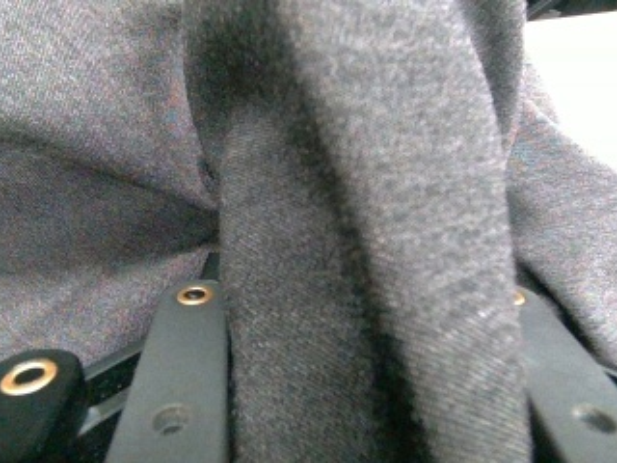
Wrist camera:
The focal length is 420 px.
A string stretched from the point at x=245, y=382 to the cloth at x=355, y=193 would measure 4 centimeters.
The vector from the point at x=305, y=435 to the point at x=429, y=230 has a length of 4 centimeters.
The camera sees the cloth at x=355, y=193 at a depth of 6 centimeters.
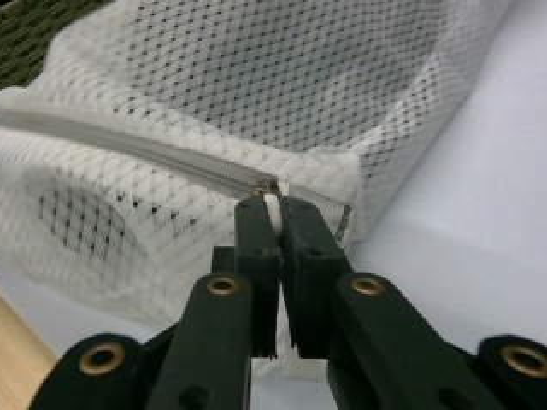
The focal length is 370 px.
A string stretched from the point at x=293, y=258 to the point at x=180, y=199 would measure 6 centimeters.
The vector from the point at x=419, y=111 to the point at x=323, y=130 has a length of 6 centimeters.
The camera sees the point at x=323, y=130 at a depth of 24 centimeters.
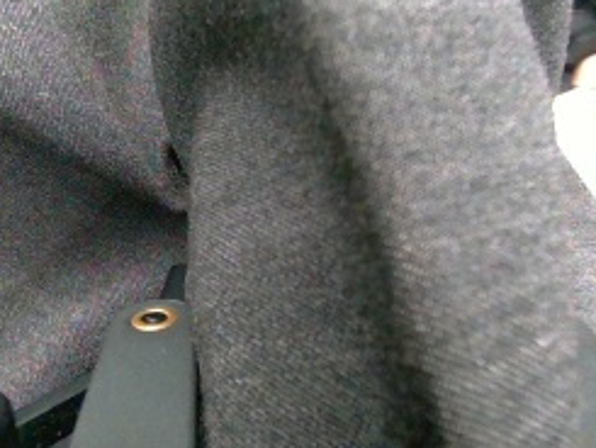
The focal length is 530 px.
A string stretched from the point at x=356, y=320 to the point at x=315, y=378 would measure 1 centimeter.
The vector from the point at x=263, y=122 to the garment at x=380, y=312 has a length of 3 centimeters.
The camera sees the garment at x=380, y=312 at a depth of 6 centimeters.
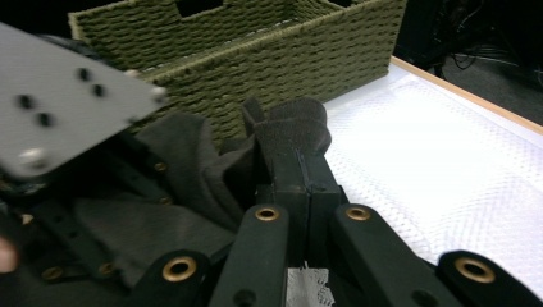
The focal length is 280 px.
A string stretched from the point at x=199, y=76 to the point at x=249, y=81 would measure 6 centimeters.
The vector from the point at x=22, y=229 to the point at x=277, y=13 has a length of 54 centimeters.
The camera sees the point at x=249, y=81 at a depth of 30 centimeters.
